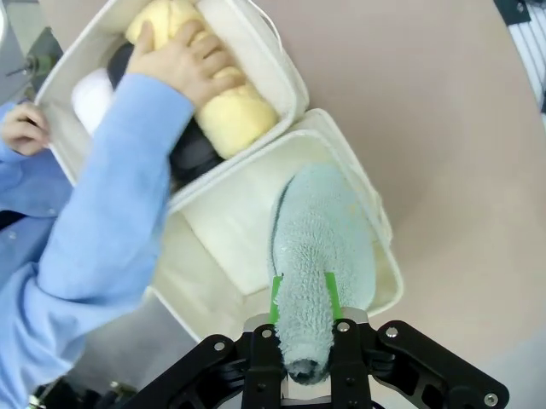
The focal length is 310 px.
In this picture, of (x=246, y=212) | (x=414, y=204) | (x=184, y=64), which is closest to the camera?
(x=184, y=64)

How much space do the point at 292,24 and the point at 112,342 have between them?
2.866 m

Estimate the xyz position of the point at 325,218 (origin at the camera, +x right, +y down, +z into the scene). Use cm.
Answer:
(3.2, 0.6, 17.7)

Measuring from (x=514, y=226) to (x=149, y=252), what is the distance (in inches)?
20.40

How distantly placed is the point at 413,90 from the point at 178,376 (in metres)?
0.390

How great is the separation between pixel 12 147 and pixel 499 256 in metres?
0.742

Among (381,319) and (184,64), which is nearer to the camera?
(184,64)

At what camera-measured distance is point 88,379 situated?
2.896 m

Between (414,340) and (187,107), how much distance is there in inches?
10.92

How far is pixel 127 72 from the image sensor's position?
27.7 centimetres

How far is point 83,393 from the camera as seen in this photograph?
10.439 feet

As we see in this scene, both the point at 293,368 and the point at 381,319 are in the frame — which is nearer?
the point at 293,368

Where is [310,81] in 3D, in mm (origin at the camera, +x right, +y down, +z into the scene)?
(50, -160, 368)

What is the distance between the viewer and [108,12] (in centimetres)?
24.4

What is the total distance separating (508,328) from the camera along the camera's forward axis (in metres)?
0.459

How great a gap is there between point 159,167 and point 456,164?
37.3cm

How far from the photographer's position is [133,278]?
11.89 inches

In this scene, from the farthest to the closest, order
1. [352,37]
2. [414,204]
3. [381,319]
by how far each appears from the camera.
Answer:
[381,319], [414,204], [352,37]

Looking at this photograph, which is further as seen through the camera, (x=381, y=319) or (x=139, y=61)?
(x=381, y=319)

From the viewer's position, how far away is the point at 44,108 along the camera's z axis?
30.8 cm

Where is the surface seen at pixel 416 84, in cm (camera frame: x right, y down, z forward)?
(18.5, -15.6, 34.1)

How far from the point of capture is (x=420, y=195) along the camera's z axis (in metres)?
0.399

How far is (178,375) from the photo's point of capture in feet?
0.285
